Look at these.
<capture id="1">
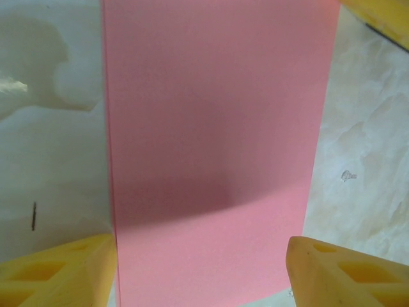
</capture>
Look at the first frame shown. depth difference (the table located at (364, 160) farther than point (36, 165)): 7 cm.
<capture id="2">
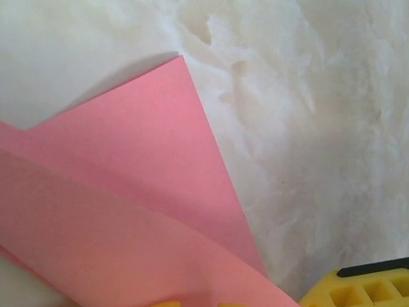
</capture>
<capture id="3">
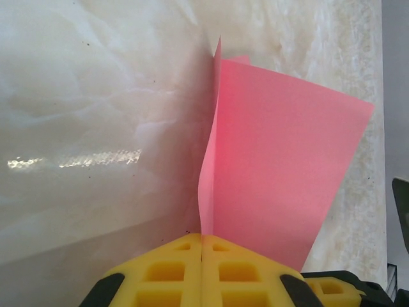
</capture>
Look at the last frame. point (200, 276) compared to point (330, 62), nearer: Point (200, 276).
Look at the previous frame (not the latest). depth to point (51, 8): 8 cm.
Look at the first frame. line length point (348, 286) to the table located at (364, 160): 11 cm.
